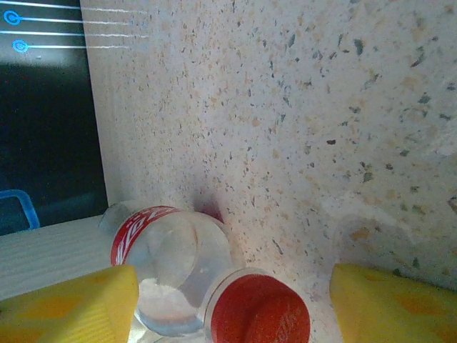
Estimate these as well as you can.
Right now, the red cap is 1.5 cm from the gripper tips.
